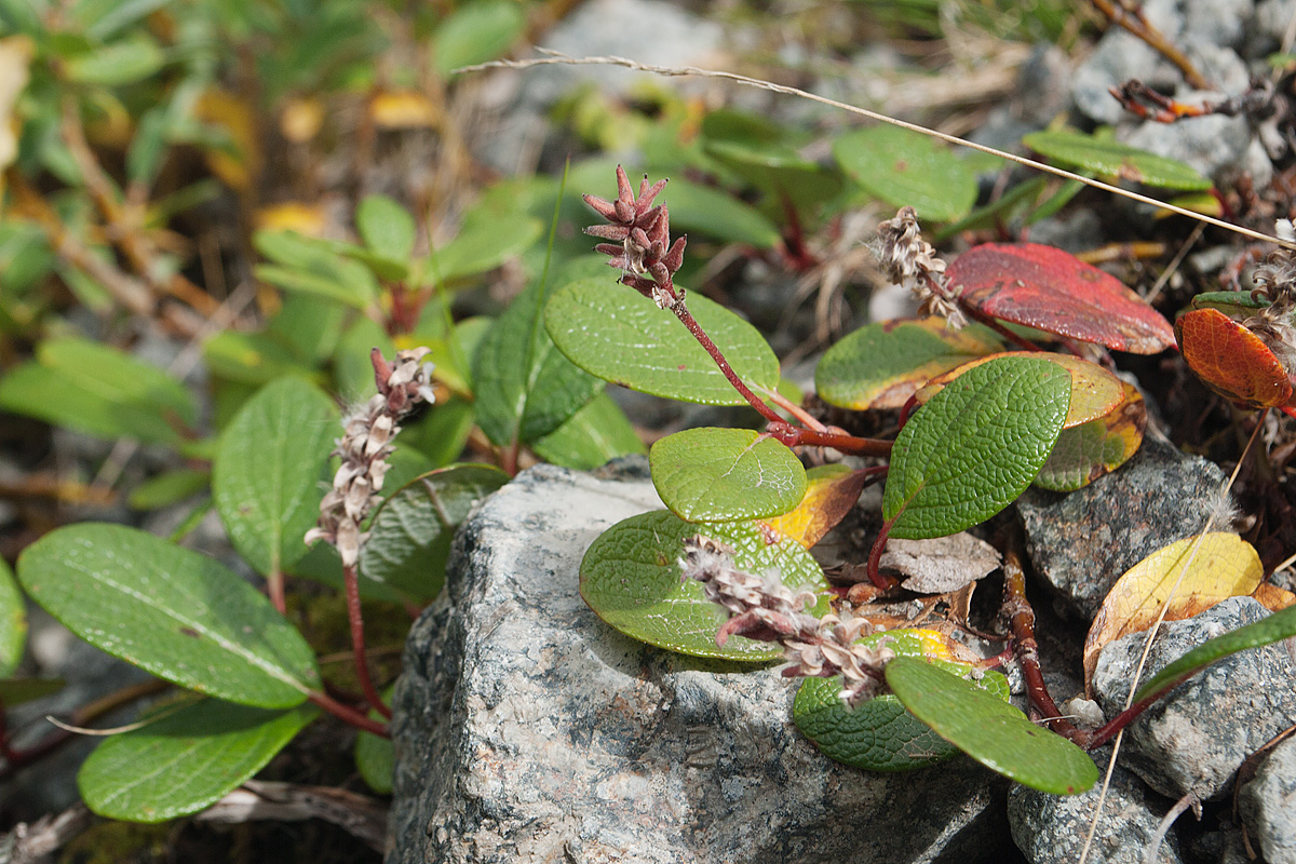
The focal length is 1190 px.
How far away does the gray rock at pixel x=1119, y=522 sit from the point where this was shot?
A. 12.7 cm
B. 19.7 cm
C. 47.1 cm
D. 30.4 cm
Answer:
A
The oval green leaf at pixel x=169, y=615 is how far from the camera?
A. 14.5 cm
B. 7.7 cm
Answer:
A
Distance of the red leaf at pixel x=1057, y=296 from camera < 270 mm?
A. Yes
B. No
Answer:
A
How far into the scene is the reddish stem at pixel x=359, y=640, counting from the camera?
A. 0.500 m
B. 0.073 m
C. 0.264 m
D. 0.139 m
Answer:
D
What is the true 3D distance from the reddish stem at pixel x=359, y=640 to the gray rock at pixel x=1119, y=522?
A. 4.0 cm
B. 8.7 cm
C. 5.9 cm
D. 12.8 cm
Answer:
B
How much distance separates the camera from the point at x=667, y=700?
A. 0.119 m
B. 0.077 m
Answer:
A
